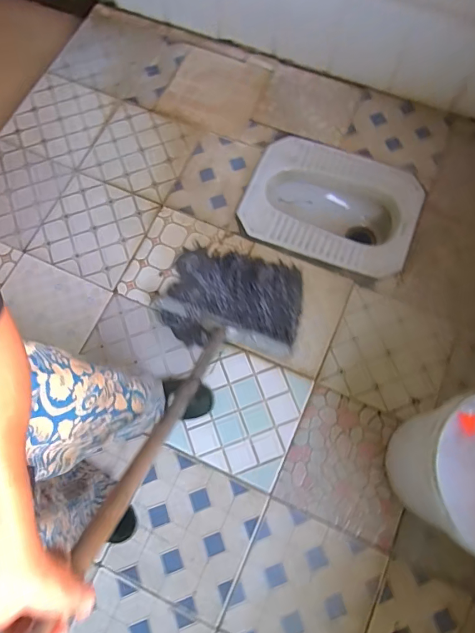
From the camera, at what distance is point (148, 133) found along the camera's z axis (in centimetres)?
137.4

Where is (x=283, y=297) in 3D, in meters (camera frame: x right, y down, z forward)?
(0.123, -0.050, 1.155)

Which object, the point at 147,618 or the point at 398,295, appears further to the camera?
the point at 398,295

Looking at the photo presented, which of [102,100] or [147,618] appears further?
[102,100]

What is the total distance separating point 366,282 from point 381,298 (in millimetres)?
59

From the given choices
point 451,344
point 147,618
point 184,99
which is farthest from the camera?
point 184,99

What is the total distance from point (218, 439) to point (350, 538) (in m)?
0.379

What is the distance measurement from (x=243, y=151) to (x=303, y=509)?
3.397ft

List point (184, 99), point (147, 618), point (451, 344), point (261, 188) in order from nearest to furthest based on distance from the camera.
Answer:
point (147, 618)
point (451, 344)
point (261, 188)
point (184, 99)

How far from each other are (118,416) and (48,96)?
1.285 m

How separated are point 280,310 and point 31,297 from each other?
68.7cm

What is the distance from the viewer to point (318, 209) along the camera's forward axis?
137.7cm

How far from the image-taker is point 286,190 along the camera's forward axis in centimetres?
134.4

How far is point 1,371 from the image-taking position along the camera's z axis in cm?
30.3

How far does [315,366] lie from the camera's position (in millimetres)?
1118

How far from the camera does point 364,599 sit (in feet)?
3.122

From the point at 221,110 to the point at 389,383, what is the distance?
98.9 cm

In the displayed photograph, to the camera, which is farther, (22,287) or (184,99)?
(184,99)

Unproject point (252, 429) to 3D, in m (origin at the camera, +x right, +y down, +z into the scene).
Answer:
(0.039, 0.284, 1.081)

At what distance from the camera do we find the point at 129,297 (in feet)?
3.900

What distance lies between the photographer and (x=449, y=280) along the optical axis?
116.8 centimetres

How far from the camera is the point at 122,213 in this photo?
4.188 ft

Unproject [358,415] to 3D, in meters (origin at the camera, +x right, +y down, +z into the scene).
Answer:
(0.304, 0.248, 1.079)
